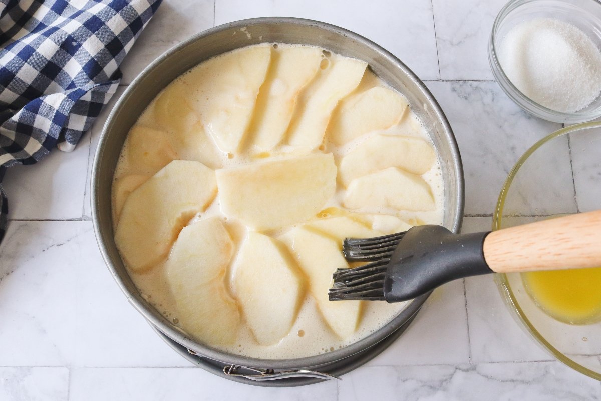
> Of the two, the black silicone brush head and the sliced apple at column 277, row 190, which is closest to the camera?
The black silicone brush head
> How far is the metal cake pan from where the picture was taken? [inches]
18.8 inches
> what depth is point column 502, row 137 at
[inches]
20.0 inches
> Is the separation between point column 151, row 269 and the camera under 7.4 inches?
No
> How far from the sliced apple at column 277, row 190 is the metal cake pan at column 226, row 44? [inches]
4.6 inches
